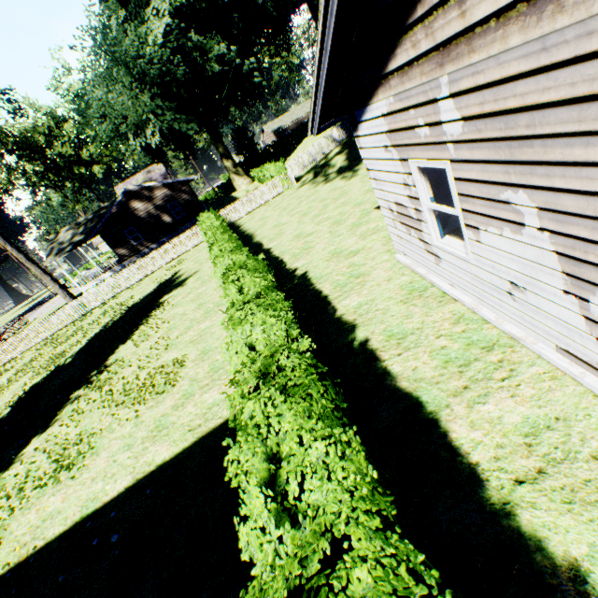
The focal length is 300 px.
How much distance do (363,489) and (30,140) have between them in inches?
2335

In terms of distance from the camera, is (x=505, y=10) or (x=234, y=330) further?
(x=234, y=330)

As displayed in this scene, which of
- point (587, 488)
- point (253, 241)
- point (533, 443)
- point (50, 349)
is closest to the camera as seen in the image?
point (587, 488)

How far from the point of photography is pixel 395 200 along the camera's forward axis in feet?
19.9

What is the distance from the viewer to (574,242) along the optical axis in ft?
9.04

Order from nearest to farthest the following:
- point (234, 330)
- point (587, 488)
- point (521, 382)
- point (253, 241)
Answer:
point (587, 488), point (521, 382), point (234, 330), point (253, 241)

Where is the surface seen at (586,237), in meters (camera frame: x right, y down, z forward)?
(2.52, -0.54, 2.62)

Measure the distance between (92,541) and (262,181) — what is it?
3328 cm

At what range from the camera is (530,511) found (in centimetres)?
291

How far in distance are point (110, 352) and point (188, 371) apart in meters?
6.79

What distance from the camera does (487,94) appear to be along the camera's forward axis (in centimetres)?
281

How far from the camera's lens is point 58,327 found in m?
22.8

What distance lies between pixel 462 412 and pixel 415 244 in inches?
140

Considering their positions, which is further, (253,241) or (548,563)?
(253,241)

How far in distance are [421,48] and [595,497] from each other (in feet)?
15.8

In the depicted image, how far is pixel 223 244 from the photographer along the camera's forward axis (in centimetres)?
1158

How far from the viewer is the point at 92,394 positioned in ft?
33.8

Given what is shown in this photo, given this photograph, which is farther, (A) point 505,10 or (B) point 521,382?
(B) point 521,382

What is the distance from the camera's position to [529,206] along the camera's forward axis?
302cm

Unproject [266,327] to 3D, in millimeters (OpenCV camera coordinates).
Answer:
(-517, 457, 4797)

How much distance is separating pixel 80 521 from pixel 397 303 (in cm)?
755

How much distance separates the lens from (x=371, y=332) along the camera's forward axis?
19.9 ft

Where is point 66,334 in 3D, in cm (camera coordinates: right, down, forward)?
(-1583, 245, 2039)
